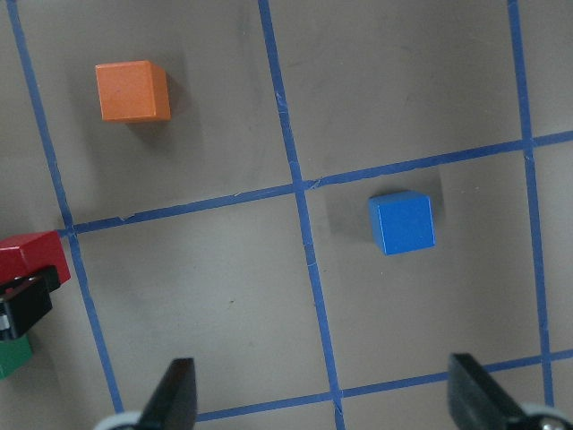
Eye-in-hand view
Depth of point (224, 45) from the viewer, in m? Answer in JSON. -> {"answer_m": 0.407}
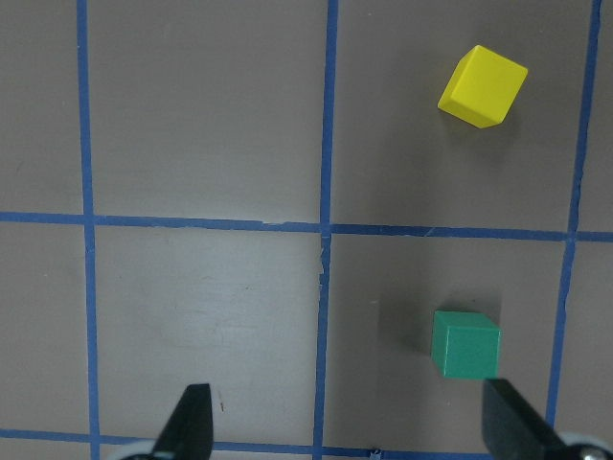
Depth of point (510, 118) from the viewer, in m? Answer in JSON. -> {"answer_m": 0.424}
